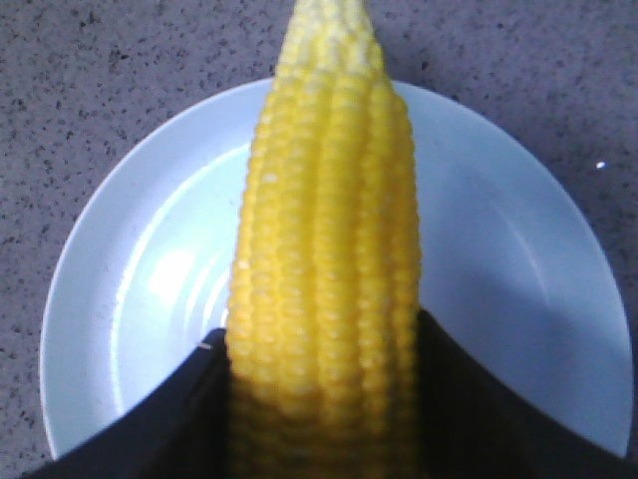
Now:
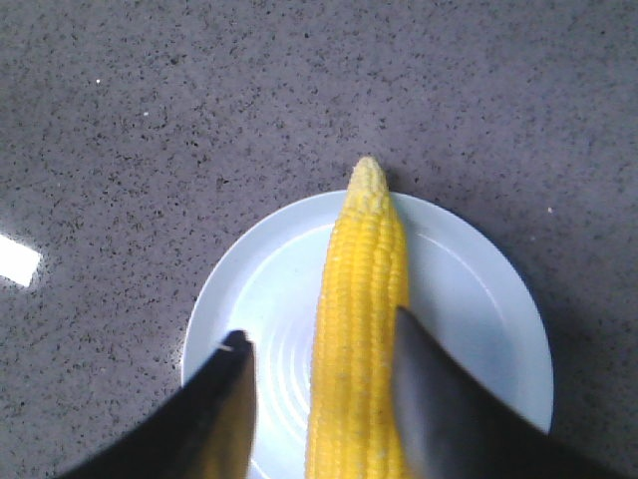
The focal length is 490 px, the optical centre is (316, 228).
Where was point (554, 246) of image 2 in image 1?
[631, 179]
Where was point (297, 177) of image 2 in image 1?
[236, 53]
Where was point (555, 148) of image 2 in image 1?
out of view
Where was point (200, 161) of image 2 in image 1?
[84, 22]
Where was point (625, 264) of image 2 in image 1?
out of view
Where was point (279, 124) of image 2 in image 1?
out of view
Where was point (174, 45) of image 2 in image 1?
out of view
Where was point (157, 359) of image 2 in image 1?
[17, 328]
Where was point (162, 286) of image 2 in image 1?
[26, 218]
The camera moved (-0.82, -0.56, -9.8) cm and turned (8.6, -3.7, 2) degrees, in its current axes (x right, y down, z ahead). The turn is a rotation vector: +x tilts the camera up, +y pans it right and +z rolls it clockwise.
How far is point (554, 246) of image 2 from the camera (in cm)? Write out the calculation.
Same point in image 1: (631, 179)
Lens distortion: small
With the camera's turn undone = (631, 179) rotated by (-8.6, 3.7, -2) degrees = (675, 240)
Shift in x = 675 - 554 = 121 px
Pixels from centre = 675 - 316 = 359 px
Depth = (focal length * move right - pixels from centre * move ahead) / shift = (490 * (-0.82) - 359 * (-9.8)) / 121 = (-401.8 - (-3518.2)) / 121 = 3116.4 / 121 = 25.8 cm
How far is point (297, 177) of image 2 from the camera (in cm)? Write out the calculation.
Same point in image 1: (236, 53)
Lens distortion: small
With the camera's turn undone = (236, 53) rotated by (-8.6, 3.7, -2) degrees = (266, 136)
Shift in y = 136 - 177 = -41 px
Pixels from centre = 136 - 228 = -92 px
Depth = (focal length * move down - pixels from centre * move ahead) / shift = (490 * (-0.56) - (-92) * (-9.8)) / (-41) = (-274.4 - 901.6) / (-41) = -1176 / (-41) = 28.7 cm
